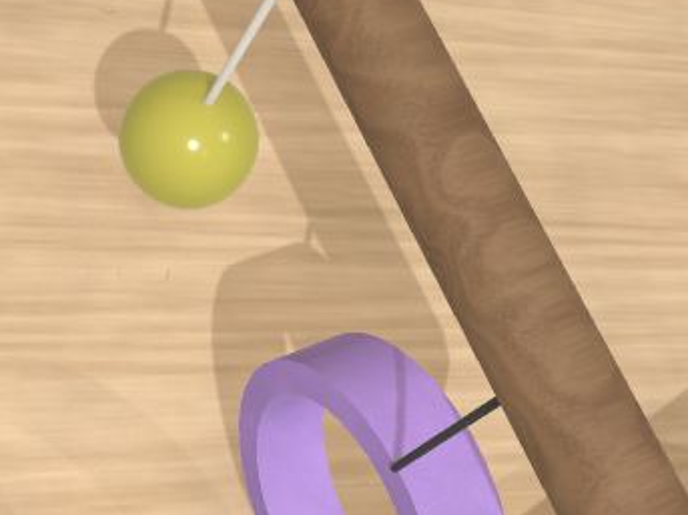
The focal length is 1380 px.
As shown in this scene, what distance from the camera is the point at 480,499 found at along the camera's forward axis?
0.350m

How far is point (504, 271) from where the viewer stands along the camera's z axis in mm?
273

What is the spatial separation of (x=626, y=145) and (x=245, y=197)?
0.578 ft

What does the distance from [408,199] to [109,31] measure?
0.258 m

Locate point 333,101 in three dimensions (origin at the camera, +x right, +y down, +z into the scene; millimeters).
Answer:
(-4, -61, 535)

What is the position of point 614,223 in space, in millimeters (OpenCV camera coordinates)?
(109, -14, 564)

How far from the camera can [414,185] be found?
0.281m

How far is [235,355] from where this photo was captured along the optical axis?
475 mm

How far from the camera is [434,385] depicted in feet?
1.183

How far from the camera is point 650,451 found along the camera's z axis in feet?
0.874

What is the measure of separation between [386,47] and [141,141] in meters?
0.109

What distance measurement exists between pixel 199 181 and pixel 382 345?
67 millimetres

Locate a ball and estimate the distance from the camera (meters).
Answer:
[187,139], 0.368 meters

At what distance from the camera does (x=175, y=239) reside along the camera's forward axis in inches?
19.05

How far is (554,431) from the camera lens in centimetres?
26.7
